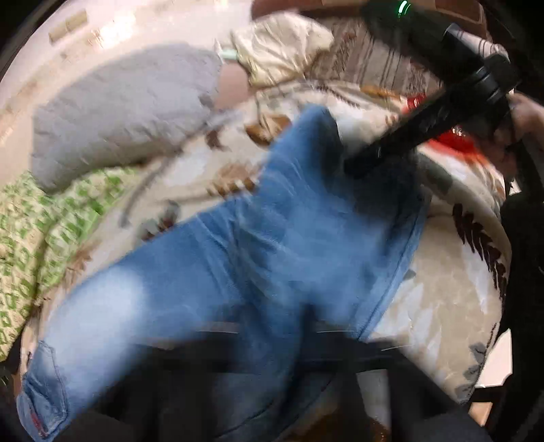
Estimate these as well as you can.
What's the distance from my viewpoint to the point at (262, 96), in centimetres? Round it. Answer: Roughly 54 cm.
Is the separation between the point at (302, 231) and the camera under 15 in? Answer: yes
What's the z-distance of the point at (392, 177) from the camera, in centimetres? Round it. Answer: 19 cm, roughly.
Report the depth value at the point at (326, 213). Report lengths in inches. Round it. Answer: It's 6 in away.
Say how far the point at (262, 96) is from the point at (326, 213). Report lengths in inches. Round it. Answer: About 22 in, straight-line.
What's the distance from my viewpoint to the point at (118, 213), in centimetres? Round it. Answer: Close to 31 cm.
